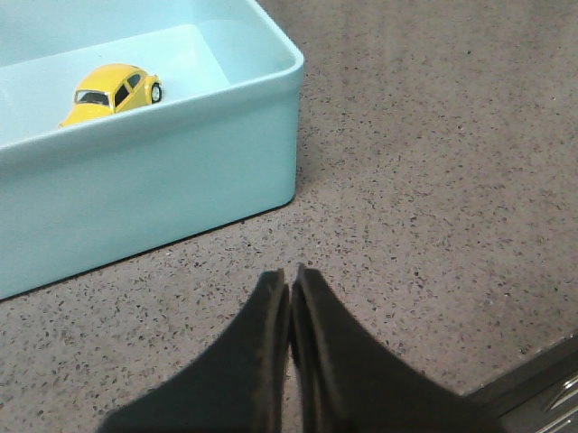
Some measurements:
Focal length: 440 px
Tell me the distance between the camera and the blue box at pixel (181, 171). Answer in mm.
That's 238 mm.
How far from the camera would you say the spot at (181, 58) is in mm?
That's 437 mm.
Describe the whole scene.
An open, pale blue bin with a small yellow toy car inside sits on a brownish-grey speckled surface. A dark, blurry pointed shape, likely part of the gripper, rises from the bottom edge. A shiny metallic edge is visible in the lower right corner.
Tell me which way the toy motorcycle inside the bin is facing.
It's a toy car, not a motorcycle.
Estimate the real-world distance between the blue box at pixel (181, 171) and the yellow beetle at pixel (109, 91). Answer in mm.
Approximately 141 mm.
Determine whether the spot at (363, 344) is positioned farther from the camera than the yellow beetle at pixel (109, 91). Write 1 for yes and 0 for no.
0
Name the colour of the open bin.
The open bin is pale blue.
